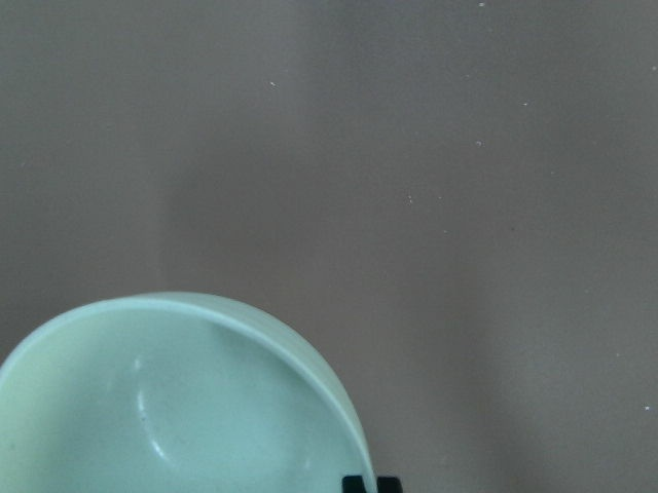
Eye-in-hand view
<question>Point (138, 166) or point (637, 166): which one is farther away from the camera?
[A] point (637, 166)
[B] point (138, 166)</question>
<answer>B</answer>
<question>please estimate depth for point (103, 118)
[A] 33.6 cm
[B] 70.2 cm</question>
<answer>A</answer>
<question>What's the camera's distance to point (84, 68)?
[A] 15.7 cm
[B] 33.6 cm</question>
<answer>B</answer>
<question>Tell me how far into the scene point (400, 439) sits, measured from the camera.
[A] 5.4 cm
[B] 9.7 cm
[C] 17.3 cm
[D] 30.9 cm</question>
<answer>D</answer>
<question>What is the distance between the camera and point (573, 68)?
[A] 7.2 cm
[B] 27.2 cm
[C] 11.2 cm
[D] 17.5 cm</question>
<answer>B</answer>
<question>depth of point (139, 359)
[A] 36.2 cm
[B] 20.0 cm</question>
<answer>B</answer>
